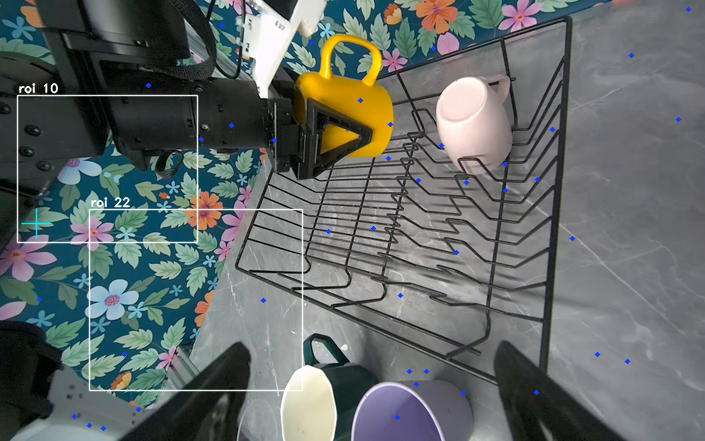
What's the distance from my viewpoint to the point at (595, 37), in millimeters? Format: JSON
{"result_mm": 339}

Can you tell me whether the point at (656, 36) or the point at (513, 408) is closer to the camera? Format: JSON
{"result": "point at (513, 408)"}

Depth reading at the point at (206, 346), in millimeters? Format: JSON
{"result_mm": 608}

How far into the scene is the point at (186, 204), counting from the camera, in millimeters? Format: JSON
{"result_mm": 686}

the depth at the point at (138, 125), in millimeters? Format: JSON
{"result_mm": 181}

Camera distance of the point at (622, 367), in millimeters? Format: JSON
{"result_mm": 227}

